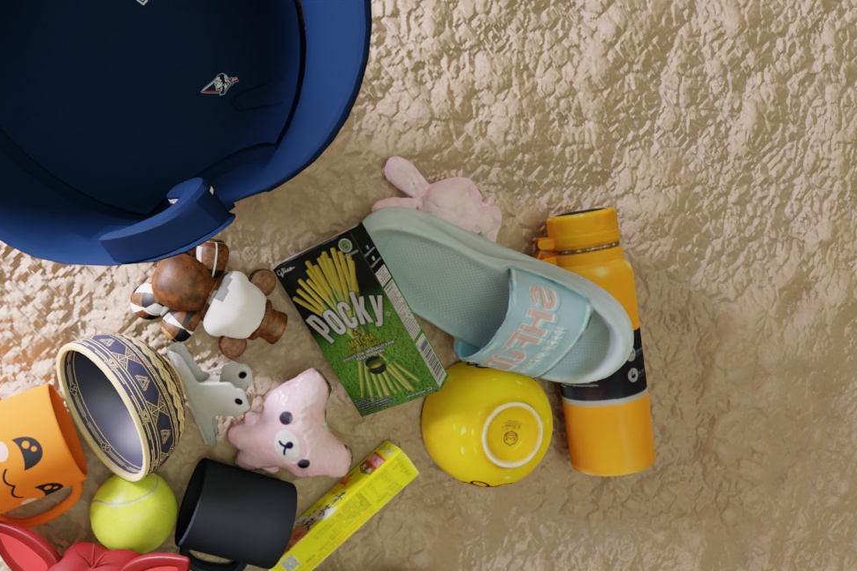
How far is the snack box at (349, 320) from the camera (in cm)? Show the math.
Edges: (316, 245), (406, 402)
Physical size ≈ 14.9 cm
Size in pixels = √((406 − 316)² + (402 − 245)²) = 181 px
Focal length ≈ 810 px
Depth = focal length × physical size ÷ size in pixels = 810 × 14.9 ÷ 181 = 66.7 cm
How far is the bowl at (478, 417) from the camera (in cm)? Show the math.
Edges: (420, 423), (553, 423)
Physical size ≈ 11.7 cm
Size in pixels = 553 − 420 = 133 px
Depth = focal length × physical size ÷ size in pixels = 810 × 11.7 ÷ 133 = 71.3 cm
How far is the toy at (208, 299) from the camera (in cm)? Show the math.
Edges: (155, 264), (281, 337)
Physical size ≈ 11.5 cm
Size in pixels = √((281 − 155)² + (337 − 264)²) = 146 px
Depth = focal length × physical size ÷ size in pixels = 810 × 11.5 ÷ 146 = 63.8 cm
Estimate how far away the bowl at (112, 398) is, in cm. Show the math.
Edges: (121, 334), (121, 477)
Physical size ≈ 10.8 cm
Size in pixels = 477 − 334 = 143 px
Depth = focal length × physical size ÷ size in pixels = 810 × 10.8 ÷ 143 = 61.2 cm
